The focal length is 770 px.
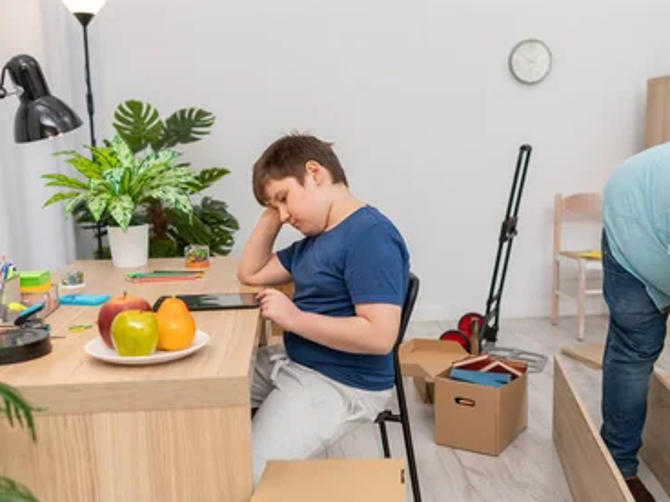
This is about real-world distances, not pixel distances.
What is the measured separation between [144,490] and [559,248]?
348 cm

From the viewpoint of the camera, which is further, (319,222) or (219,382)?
(319,222)

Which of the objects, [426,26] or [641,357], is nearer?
[641,357]

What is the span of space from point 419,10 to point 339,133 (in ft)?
2.51

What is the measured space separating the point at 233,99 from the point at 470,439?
2373 millimetres

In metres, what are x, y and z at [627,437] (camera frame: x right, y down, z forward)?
(0.79, 0.50, 2.02)

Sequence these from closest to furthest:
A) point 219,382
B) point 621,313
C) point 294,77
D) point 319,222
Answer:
point 219,382, point 319,222, point 621,313, point 294,77

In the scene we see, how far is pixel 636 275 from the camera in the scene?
1910 millimetres

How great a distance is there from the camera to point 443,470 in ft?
7.56

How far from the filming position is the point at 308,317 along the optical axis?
1476 mm

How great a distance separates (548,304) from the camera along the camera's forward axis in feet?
14.5

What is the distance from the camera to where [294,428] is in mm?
1483

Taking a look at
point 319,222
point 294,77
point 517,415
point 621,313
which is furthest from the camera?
point 294,77

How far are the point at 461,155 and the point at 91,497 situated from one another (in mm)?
3357

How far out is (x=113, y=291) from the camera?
1.85m

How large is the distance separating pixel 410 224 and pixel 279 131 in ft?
2.87

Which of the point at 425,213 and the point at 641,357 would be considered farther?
the point at 425,213

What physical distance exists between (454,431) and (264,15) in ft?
8.21

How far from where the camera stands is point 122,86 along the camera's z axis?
4.05 metres

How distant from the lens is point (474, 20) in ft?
13.6

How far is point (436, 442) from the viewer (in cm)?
251

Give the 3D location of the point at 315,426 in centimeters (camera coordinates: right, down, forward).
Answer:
(-4, 35, 150)

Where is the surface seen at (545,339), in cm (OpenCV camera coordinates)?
(108, 45, 390)
